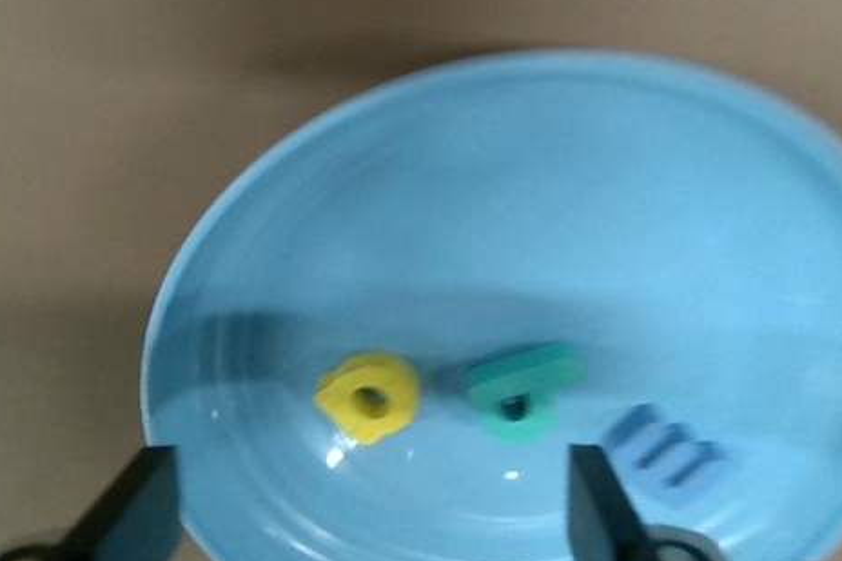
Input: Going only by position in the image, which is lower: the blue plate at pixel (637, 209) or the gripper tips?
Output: the gripper tips
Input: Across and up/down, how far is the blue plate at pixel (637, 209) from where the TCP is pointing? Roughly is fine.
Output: 66 millimeters right, then 58 millimeters up
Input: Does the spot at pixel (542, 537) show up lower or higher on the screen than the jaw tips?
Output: lower
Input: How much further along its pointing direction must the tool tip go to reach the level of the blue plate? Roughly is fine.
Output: around 20 millimeters
